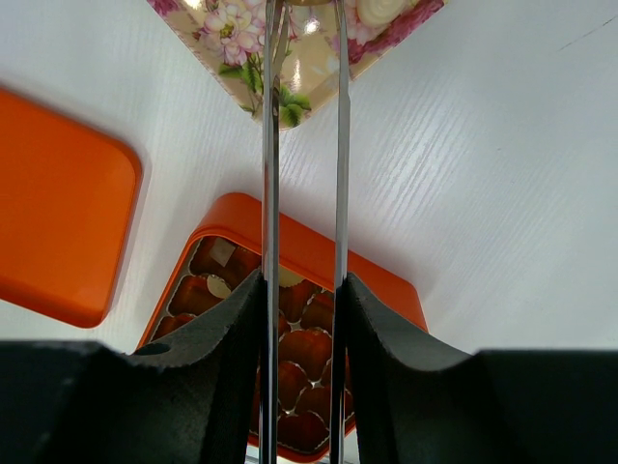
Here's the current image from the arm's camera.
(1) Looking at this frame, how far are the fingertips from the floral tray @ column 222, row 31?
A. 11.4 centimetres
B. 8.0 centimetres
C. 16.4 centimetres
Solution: C
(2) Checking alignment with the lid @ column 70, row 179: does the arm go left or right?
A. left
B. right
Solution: A
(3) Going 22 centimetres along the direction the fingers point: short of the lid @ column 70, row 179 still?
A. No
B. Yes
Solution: A
